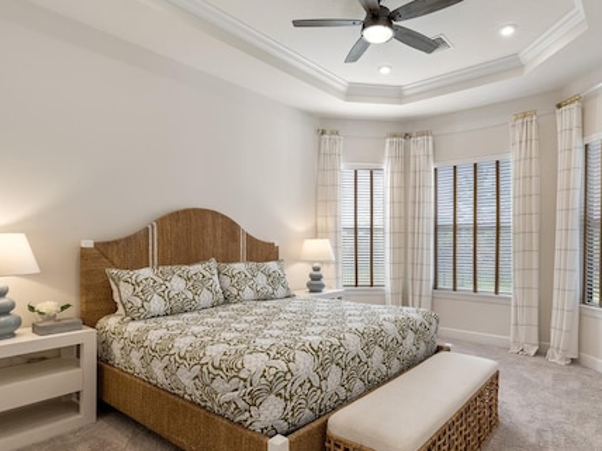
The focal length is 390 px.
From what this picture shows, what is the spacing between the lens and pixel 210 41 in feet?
11.0

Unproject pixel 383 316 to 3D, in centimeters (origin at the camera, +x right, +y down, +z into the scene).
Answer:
(58, 64, 263)

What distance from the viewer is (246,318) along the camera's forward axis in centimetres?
279

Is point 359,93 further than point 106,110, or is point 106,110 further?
point 359,93

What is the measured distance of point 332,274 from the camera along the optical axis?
4.98 metres

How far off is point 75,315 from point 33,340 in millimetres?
608

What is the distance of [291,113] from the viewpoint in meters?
4.90

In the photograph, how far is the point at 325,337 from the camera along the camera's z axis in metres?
2.08

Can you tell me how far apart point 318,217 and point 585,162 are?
3051 millimetres

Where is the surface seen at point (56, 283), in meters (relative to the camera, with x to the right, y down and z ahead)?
(-1.74, 0.43, 3.06)

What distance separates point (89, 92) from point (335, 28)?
1.98 m

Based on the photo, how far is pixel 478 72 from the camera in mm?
3966

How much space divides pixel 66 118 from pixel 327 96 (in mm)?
2474

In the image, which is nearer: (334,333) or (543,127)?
(334,333)

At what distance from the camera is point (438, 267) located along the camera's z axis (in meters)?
4.99

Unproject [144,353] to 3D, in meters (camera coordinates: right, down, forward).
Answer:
(-0.91, 0.77, 2.40)

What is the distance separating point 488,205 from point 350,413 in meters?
3.66

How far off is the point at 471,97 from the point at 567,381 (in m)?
3.08

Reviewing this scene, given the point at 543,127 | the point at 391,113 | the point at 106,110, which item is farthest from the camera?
the point at 391,113

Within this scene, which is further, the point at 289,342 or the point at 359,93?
the point at 359,93

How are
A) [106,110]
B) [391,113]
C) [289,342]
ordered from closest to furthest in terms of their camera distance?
[289,342] → [106,110] → [391,113]

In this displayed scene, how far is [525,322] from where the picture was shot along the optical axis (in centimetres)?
397

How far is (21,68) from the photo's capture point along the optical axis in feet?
9.79
